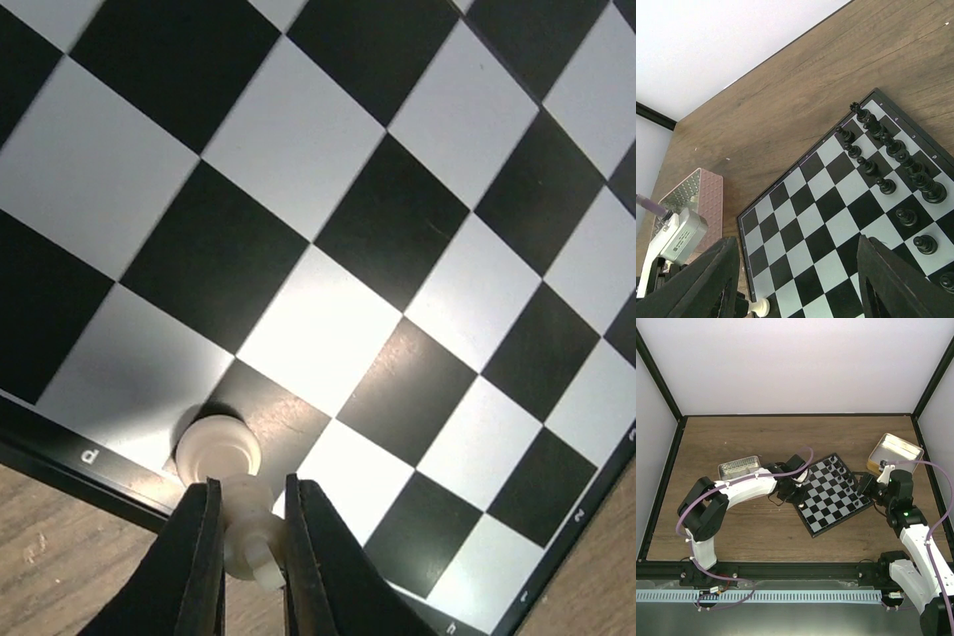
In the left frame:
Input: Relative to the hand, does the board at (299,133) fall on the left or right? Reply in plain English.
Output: With respect to the fingers, the board at (299,133) is located on the right.
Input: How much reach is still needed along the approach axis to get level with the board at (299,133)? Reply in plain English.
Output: For the fingertips to be even with the board at (299,133), the arm must advance 50 millimeters.
